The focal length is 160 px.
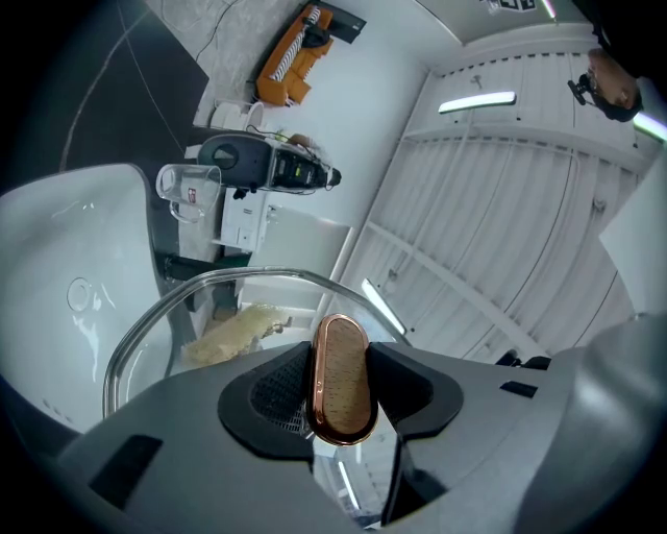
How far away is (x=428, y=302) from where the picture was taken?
1.877 meters

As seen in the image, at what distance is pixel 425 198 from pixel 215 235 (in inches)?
134.63

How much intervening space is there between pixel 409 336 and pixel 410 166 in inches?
114.88

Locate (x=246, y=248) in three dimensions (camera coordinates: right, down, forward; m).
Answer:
(-1.536, -0.280, 2.413)

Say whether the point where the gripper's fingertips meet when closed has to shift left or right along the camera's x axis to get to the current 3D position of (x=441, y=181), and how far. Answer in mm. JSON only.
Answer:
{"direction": "right", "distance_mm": 1485}

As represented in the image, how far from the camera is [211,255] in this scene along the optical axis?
7.235 ft

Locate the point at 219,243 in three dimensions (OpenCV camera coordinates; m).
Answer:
(-1.950, -0.361, 2.223)

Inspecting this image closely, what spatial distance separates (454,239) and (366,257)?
1.858 meters

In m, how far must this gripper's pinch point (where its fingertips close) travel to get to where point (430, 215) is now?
2.478

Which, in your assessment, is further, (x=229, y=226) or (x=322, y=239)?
(x=322, y=239)

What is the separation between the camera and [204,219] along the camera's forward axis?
171.6 cm

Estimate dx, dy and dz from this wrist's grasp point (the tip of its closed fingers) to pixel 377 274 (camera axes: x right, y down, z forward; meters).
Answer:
(0.722, 0.120, 2.816)

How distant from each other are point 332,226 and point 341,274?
4.097ft

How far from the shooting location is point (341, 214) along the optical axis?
3.140 metres

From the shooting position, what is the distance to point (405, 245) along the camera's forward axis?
2203mm

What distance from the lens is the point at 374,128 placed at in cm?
238.3

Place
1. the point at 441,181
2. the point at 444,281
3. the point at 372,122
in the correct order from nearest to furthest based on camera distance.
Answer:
the point at 444,281 → the point at 441,181 → the point at 372,122

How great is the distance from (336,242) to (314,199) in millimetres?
1063

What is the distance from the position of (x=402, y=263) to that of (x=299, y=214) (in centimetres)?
206.8

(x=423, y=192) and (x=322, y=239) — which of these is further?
(x=322, y=239)

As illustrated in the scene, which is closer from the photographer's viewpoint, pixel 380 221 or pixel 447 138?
pixel 447 138

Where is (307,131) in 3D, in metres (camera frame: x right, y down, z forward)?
(-0.514, -2.221, 2.151)

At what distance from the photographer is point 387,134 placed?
2.484 m

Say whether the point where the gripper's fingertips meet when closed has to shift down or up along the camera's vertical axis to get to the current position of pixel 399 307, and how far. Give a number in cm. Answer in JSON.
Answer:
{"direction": "down", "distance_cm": 58.6}

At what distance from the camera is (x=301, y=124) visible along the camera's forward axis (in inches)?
81.02

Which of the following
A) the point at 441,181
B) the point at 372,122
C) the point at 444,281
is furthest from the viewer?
the point at 372,122

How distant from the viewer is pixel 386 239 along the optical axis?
2885 mm
